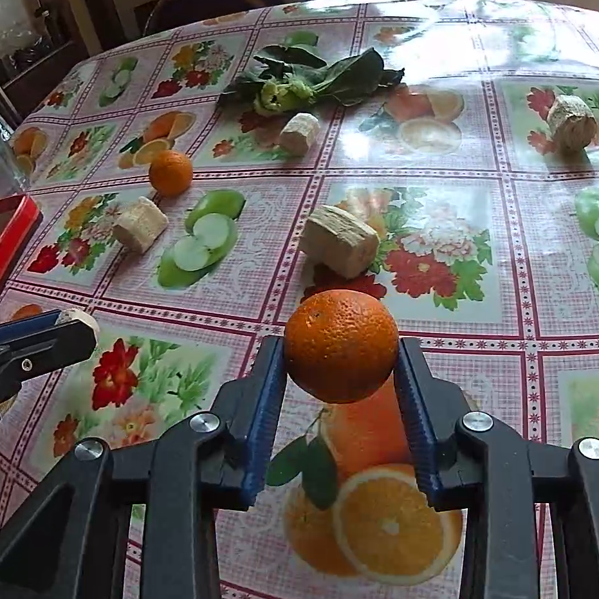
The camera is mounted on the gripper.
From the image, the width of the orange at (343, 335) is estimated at 3.2 centimeters.
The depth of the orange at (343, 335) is 10.5 centimeters.
